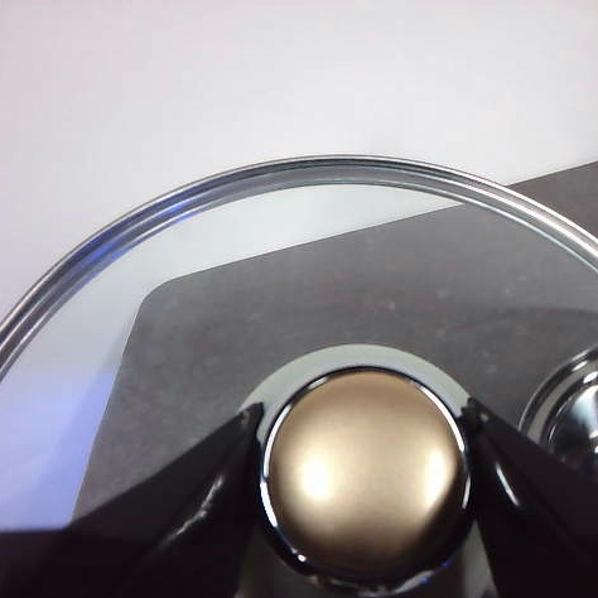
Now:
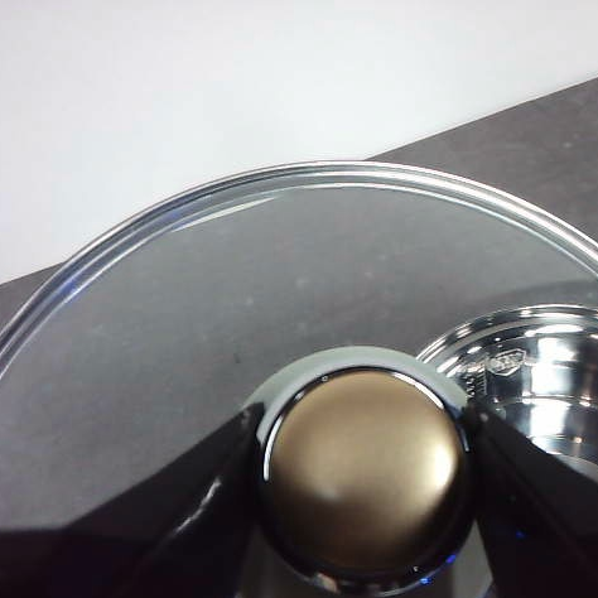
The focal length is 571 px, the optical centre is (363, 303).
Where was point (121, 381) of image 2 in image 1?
[275, 364]
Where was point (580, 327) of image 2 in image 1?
out of view
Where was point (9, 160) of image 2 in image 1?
[204, 166]
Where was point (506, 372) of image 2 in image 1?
out of view
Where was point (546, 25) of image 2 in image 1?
out of view
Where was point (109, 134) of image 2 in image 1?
[286, 148]
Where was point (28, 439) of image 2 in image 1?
[194, 403]
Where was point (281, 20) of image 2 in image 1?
[450, 52]
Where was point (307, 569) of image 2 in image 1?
on the gripper
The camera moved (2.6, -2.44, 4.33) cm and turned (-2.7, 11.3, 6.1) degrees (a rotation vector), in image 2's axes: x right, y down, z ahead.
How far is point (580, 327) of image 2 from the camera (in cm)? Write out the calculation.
Same point in image 1: out of view, so can't triangulate
Depth by eye ≈ 37.4 cm
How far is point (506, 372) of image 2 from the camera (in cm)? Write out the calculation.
Same point in image 1: out of view, so can't triangulate
Depth by eye ≈ 40.3 cm
